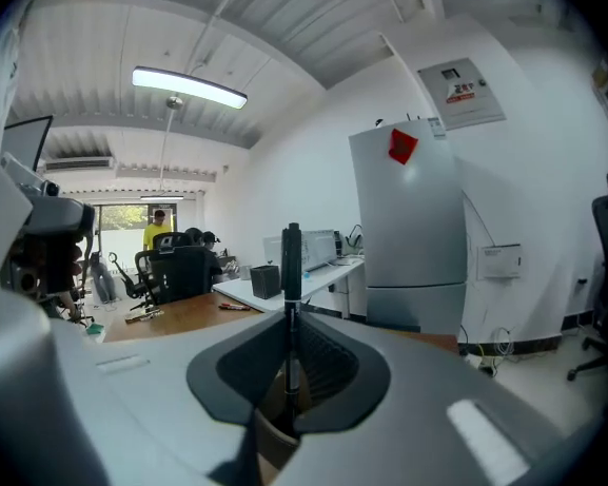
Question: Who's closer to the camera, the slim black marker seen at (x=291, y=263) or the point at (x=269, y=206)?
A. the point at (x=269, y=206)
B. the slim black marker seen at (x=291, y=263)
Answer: B.

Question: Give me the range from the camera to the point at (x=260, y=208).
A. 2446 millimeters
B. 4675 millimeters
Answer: A.

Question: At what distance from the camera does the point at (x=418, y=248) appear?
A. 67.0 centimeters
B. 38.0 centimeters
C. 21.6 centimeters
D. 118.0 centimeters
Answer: A.

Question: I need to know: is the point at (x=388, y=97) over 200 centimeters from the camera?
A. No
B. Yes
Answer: A.

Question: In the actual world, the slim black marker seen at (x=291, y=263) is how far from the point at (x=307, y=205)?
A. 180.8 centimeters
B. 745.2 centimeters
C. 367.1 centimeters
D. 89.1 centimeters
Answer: A.

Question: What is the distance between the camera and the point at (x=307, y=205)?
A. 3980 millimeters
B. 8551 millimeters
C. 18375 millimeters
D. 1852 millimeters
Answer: D.

